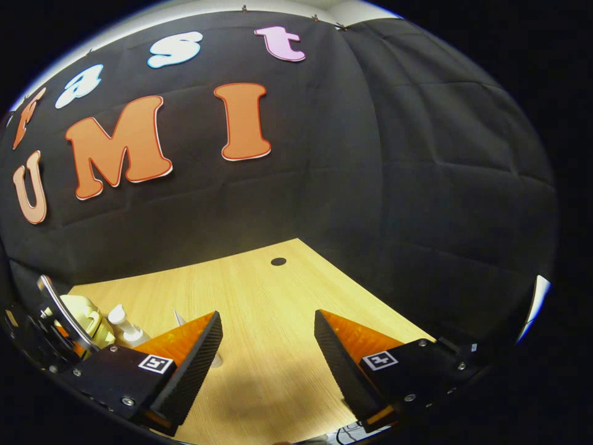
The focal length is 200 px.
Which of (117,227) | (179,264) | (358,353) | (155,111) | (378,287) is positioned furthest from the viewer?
(378,287)

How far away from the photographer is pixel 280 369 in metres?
0.259

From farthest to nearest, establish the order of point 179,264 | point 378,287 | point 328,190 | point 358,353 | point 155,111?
point 378,287 → point 328,190 → point 179,264 → point 155,111 → point 358,353

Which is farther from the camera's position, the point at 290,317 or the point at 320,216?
the point at 320,216

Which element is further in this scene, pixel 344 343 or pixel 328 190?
pixel 328 190

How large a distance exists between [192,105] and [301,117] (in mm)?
392

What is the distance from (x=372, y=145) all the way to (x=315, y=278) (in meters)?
0.587

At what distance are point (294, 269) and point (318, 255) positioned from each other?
117mm

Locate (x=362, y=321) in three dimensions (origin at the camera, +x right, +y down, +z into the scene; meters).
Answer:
(0.154, 0.237, 0.364)

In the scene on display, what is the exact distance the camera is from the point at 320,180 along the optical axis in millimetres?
782

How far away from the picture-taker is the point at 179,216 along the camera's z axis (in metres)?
0.555

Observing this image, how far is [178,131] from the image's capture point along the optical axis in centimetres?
45.3

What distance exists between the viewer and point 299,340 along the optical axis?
33.1cm

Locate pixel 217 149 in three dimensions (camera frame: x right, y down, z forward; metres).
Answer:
(-0.237, -0.261, 0.541)

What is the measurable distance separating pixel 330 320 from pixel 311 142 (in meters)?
0.723

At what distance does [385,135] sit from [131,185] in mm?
914

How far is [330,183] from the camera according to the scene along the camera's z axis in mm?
768

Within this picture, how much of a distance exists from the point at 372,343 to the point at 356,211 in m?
0.729

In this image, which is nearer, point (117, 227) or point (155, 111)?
point (155, 111)

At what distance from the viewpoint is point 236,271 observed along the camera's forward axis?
59.9cm

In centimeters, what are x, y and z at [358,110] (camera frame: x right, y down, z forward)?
(26.8, -49.6, 63.7)

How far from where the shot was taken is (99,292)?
41.0 centimetres

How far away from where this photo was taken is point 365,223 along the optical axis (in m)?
0.787
